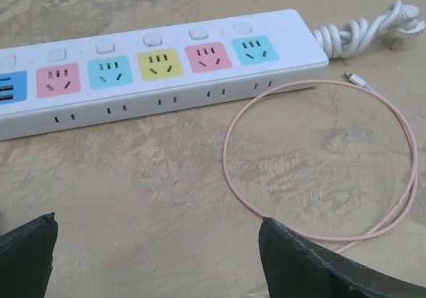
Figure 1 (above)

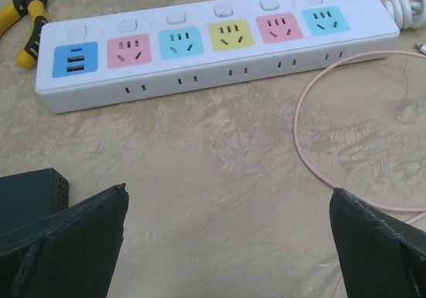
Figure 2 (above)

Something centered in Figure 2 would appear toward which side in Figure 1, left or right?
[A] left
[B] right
A
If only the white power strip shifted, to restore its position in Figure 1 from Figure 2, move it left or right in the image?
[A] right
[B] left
B
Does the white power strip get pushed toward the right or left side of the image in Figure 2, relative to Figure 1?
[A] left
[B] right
B
